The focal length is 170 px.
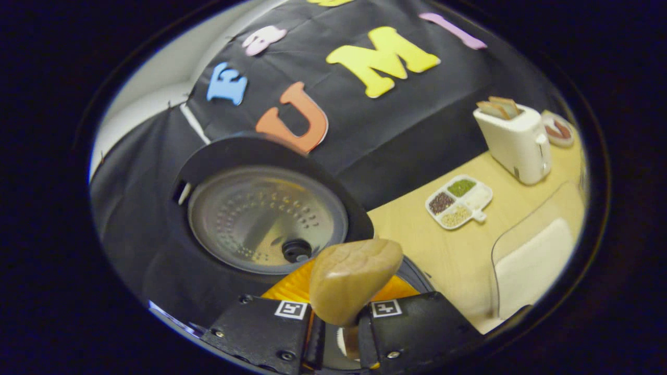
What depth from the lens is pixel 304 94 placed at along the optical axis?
0.574 metres

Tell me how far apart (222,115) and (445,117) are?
105.2 cm

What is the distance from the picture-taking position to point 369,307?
0.066 metres

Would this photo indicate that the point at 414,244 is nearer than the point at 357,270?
No

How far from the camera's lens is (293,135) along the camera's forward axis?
2.184 ft

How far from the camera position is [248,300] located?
65 millimetres

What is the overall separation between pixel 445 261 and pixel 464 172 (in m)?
0.330

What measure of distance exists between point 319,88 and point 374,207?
0.610 meters

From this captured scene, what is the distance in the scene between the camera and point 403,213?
0.498m

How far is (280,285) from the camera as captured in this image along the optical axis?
0.304 feet

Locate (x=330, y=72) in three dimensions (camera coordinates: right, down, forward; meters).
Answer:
(-0.025, -0.532, 0.503)

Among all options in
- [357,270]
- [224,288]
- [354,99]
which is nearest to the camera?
[357,270]

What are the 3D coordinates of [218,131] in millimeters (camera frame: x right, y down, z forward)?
(-643, -371, 696)

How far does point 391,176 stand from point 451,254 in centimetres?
43.2

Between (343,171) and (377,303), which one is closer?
(377,303)

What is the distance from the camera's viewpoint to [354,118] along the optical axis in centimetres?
57.8

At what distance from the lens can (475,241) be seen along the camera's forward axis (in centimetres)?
23.9

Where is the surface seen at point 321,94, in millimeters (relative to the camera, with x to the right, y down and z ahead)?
(-58, -436, 559)

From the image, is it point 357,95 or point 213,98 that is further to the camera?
point 213,98

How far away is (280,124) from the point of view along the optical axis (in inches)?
25.84

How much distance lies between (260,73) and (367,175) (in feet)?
2.499

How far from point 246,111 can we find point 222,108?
198 millimetres

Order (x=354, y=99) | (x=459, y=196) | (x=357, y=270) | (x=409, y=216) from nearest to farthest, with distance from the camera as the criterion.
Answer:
(x=357, y=270) → (x=459, y=196) → (x=409, y=216) → (x=354, y=99)
